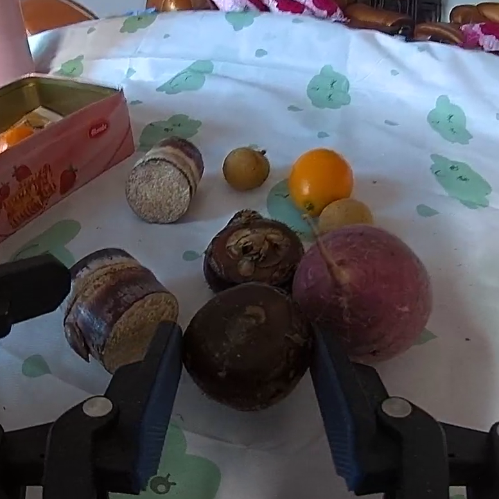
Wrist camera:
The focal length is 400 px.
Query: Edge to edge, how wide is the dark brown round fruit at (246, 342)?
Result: Approx. 3.7 centimeters.
